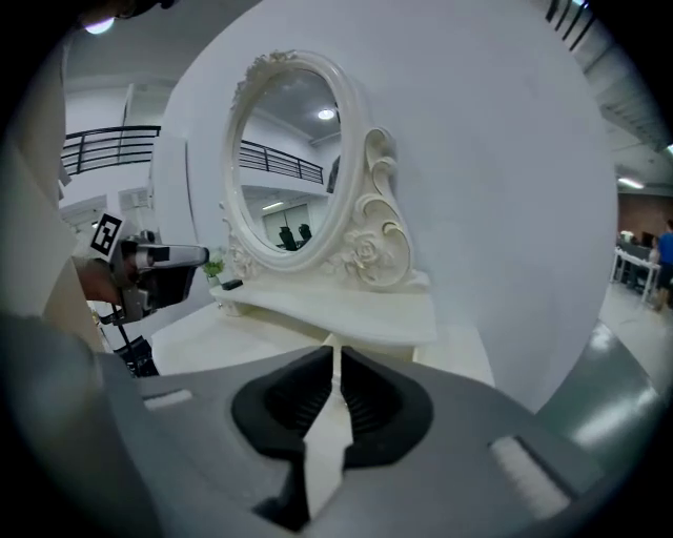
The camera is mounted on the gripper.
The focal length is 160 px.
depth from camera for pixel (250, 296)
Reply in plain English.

The depth is 43.6 centimeters.

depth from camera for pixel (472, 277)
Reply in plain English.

The depth is 26.9 centimeters.

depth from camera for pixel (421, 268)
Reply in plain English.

The depth is 31.5 centimeters.

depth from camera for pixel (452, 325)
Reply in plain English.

The depth is 31.1 centimeters.

